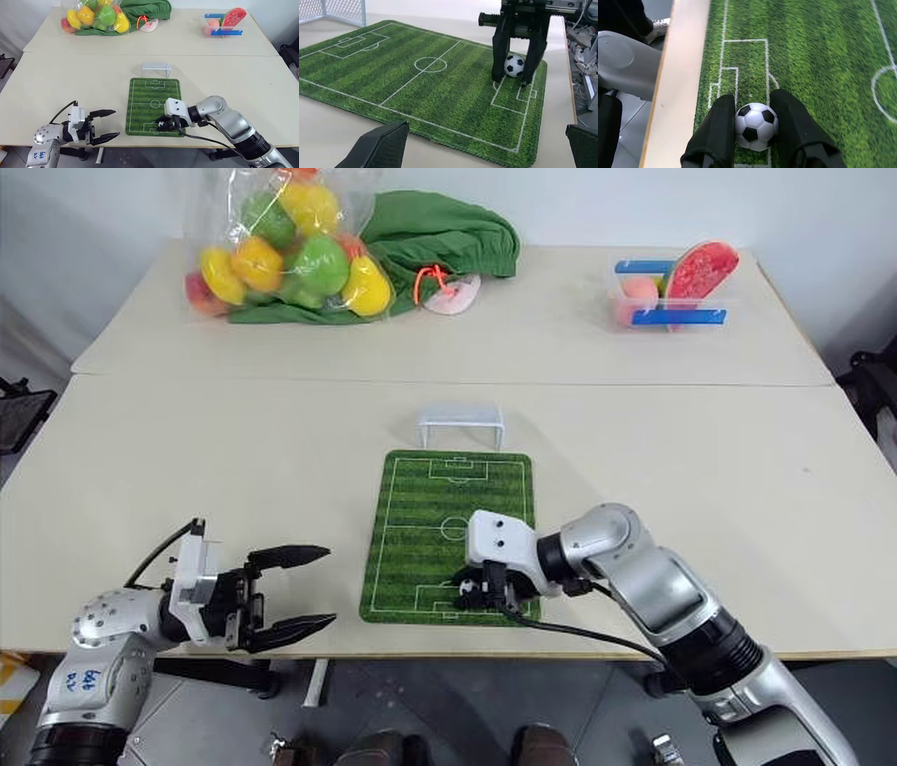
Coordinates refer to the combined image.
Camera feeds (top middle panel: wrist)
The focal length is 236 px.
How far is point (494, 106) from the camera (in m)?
0.21
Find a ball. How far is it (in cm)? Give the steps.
Location: (514, 66)
Edge pixels: (514, 54), (514, 77)
Size in the image = 77 - 54 = 23 px
True size ~ 2.5 cm
Distance from the camera = focal length * true size / size in the image = 236 * 2.5 / 23 = 25.7 cm
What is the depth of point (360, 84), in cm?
20.2
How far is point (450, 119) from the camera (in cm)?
18.2
